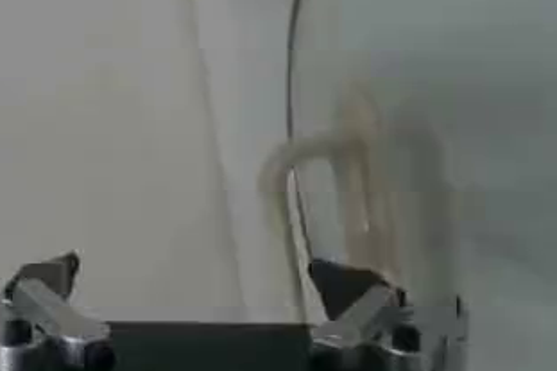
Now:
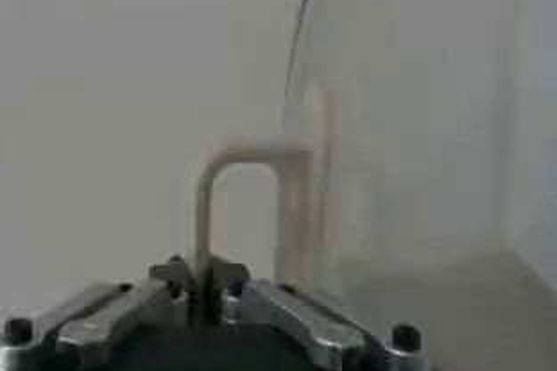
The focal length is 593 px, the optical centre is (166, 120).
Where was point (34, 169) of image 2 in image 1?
out of view
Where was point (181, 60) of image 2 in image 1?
out of view
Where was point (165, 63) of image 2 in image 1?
out of view
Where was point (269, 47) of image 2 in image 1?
out of view
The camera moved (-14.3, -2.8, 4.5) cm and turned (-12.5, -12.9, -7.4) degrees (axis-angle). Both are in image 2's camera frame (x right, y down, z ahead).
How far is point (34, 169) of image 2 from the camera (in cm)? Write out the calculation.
Same point in image 1: out of view, so can't triangulate
Estimated depth ≈ 63.7 cm
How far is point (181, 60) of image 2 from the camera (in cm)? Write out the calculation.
Same point in image 1: out of view, so can't triangulate
Estimated depth ≈ 60.1 cm
